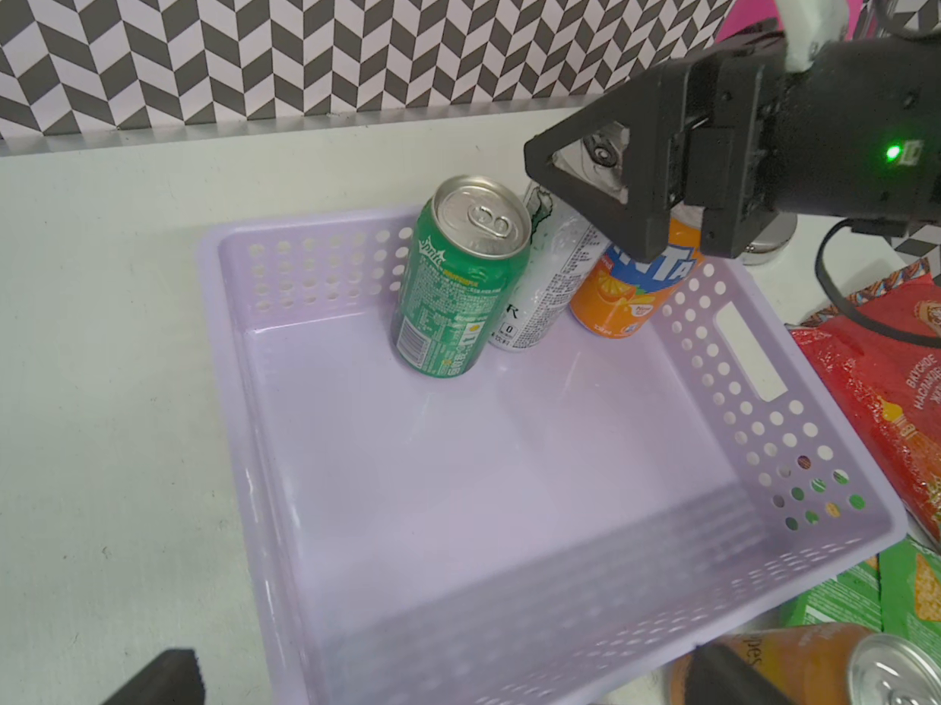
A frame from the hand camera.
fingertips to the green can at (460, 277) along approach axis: 19.6 centimetres.
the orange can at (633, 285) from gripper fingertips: 30.9 centimetres.
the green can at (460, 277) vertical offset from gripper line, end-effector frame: 0.7 centimetres up.
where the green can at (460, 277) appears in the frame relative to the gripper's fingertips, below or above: Above.
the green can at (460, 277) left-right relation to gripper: Right.
